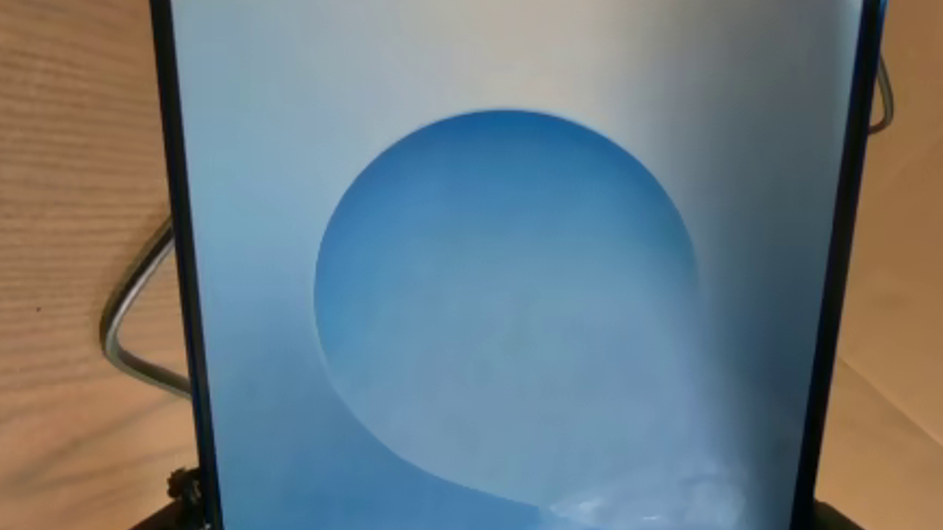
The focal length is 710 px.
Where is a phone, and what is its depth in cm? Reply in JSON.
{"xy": [515, 98], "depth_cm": 7.5}
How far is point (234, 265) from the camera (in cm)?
7.9
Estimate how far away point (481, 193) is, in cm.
7.7
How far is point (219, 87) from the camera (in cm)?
7.4
